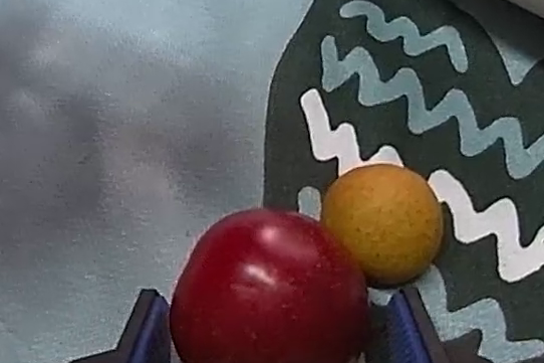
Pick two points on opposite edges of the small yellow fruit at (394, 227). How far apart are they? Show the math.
Actual span ≈ 2.7 cm
Opposite edges: (347, 171), (428, 267)
Span in the image = sqrt((428 - 347)^2 + (267 - 171)^2) = 126 px
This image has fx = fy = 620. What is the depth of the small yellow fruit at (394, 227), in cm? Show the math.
Depth = focal length * actual span / span in the image = 620 * 2.7 / 126 = 13.3 cm
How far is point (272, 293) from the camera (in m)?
0.10
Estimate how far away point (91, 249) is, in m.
0.15
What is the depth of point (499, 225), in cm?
14.1
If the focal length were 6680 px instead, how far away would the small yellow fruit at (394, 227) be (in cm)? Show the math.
Depth = focal length * actual span / span in the image = 6680 * 2.7 / 126 = 143.1 cm
